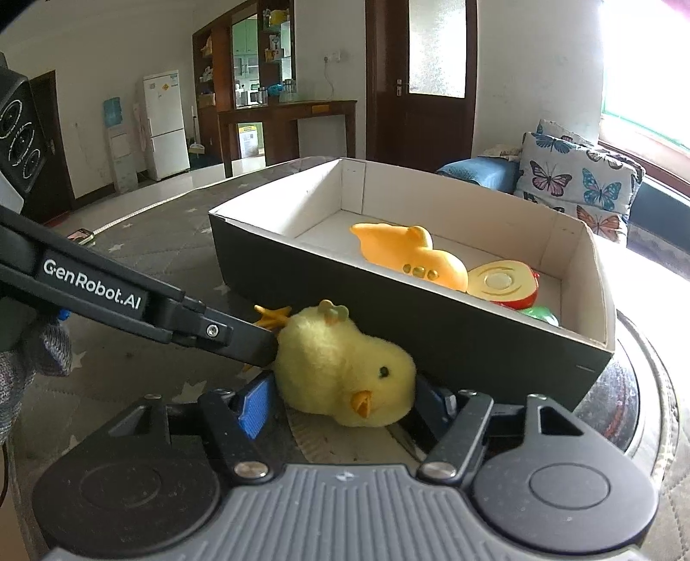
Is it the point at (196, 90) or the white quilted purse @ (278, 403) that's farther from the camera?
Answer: Not in view.
